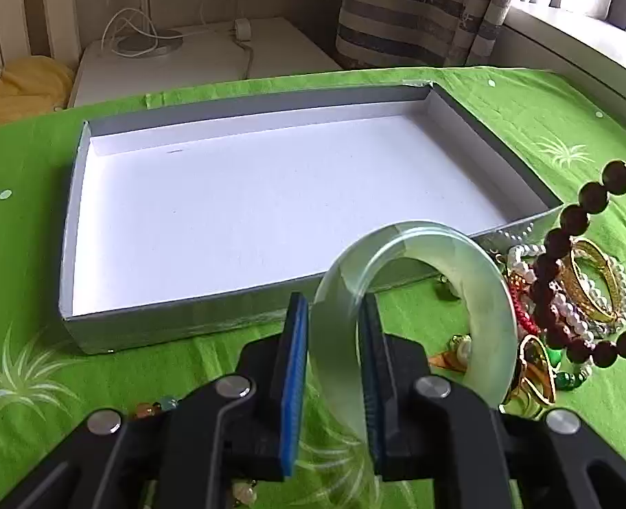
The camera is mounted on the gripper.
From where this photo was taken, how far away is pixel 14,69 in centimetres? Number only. 67.9
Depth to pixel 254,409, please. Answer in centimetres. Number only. 8.2
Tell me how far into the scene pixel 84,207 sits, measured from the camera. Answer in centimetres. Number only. 24.5
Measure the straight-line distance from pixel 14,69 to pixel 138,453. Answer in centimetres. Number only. 96.0
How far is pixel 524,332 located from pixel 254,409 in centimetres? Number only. 17.3
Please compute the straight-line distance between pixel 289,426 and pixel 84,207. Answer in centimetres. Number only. 22.8
